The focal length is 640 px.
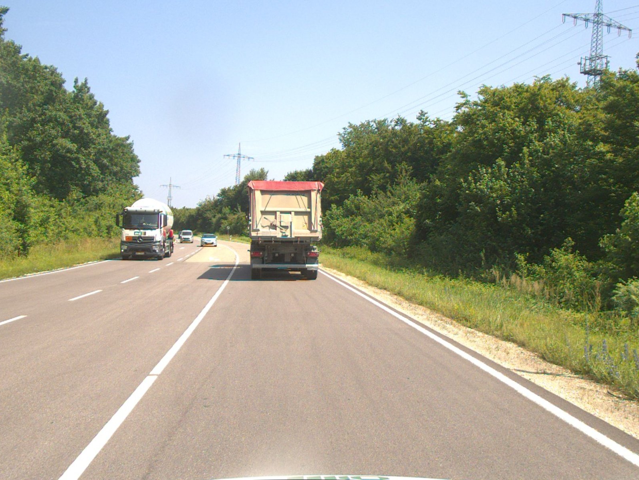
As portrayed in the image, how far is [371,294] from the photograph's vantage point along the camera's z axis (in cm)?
1793

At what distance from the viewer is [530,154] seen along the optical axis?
88.4ft

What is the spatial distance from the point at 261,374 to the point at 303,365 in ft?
2.19

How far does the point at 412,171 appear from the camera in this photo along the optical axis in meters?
61.3

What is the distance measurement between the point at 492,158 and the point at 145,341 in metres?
24.0

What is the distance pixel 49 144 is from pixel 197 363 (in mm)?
60004

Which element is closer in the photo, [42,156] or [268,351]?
[268,351]

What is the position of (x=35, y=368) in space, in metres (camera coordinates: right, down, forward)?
(-3.26, 1.40, 7.32)

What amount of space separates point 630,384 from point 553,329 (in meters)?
3.53

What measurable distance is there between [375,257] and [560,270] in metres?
18.7

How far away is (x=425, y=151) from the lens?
61.8 m

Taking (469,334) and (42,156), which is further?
(42,156)

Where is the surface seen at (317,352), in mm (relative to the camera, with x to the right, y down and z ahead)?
(-23, 1432, 8635)

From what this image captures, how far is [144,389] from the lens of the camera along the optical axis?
6.44 metres

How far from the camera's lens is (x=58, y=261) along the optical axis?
32648 millimetres

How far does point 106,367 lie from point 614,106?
2011 centimetres

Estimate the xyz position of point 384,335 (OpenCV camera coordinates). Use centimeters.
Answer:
(104, 145, 1038)

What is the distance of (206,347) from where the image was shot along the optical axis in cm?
892

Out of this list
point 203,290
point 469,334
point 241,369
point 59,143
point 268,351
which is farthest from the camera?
point 59,143

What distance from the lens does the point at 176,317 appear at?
12.2 meters

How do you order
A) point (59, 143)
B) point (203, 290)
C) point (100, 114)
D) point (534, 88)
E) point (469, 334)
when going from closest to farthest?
point (469, 334) → point (203, 290) → point (534, 88) → point (59, 143) → point (100, 114)

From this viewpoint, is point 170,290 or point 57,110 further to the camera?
point 57,110

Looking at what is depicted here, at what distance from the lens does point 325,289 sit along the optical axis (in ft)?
61.8
